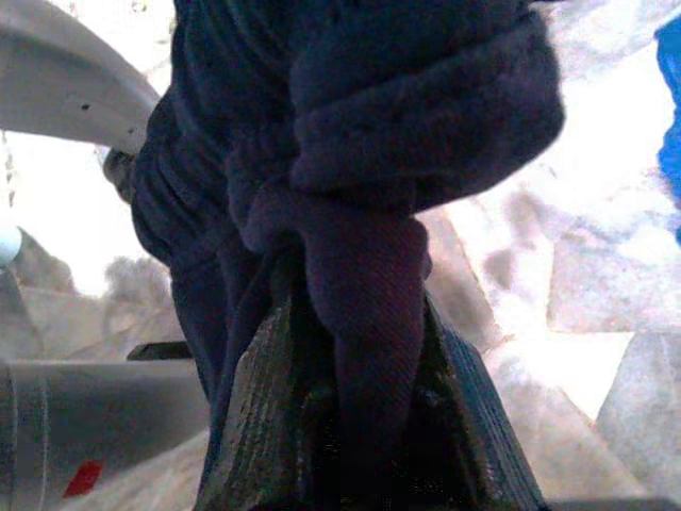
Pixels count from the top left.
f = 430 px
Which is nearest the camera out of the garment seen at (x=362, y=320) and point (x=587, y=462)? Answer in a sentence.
Of the garment seen at (x=362, y=320) and point (x=587, y=462), the lower depth value goes to the garment seen at (x=362, y=320).

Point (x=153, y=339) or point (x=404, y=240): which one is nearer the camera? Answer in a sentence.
Of point (x=404, y=240) and point (x=153, y=339), the one nearer the lens is point (x=404, y=240).

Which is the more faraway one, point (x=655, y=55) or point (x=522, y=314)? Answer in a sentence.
Seen from the camera, of point (x=655, y=55) and point (x=522, y=314) the further one is point (x=655, y=55).

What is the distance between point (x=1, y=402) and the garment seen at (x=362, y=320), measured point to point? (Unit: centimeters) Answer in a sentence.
distance from point (x=1, y=402) to the garment seen at (x=362, y=320) is roughly 24.7 cm

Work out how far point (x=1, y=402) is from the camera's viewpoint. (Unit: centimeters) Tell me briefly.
The distance between the lens and point (x=1, y=402) is 21.9 cm.

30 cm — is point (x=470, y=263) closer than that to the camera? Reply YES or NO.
NO

